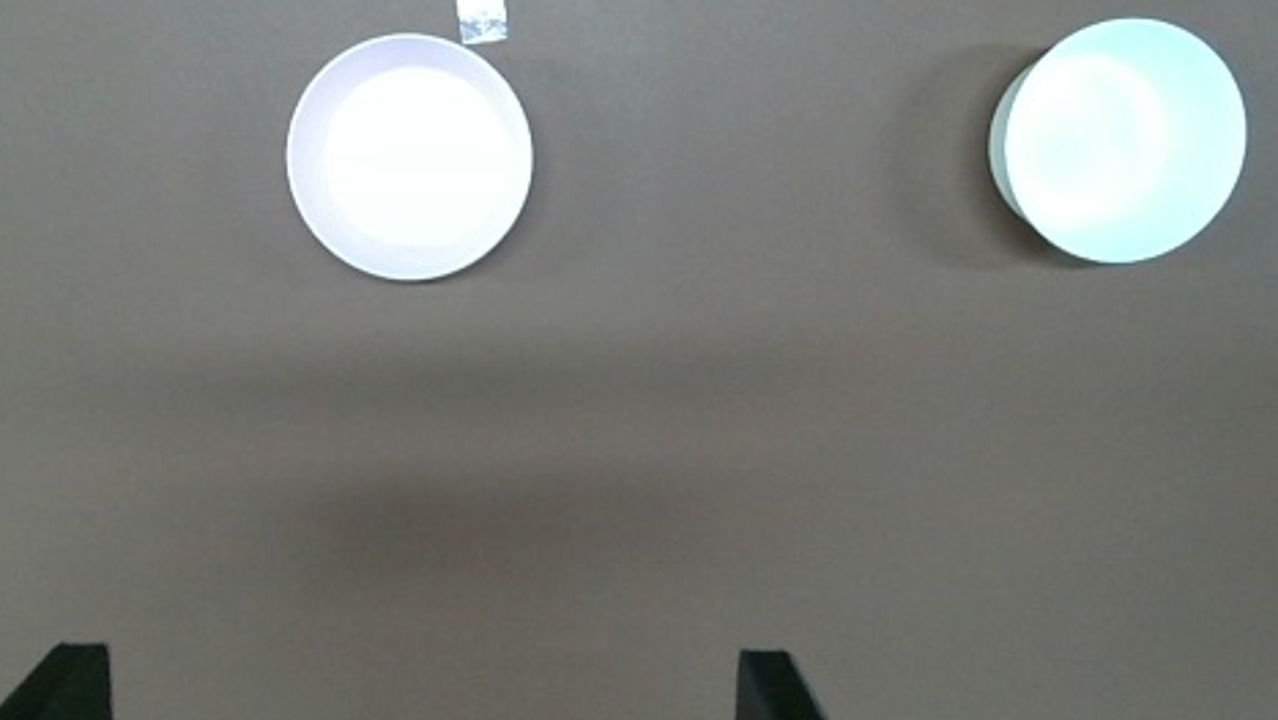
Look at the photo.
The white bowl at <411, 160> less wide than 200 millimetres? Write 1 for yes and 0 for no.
1
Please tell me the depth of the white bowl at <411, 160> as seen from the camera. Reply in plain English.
The white bowl at <411, 160> sits 55.8 centimetres from the camera.
